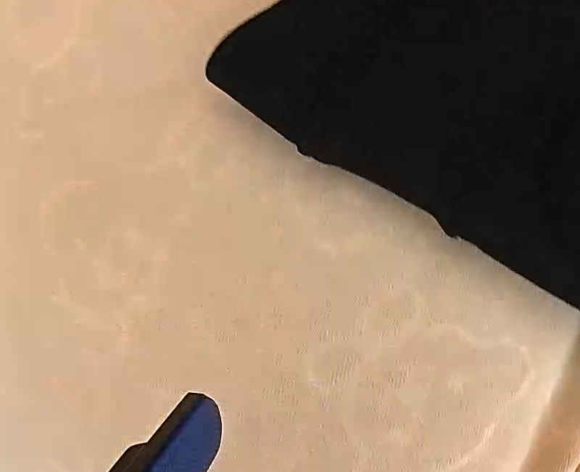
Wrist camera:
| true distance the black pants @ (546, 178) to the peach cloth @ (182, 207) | 14.6 cm |
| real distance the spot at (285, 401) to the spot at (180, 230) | 7.8 cm |
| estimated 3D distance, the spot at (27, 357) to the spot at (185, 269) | 9.1 cm |
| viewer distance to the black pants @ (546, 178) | 15.1 cm |
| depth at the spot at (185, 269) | 17.6 cm |
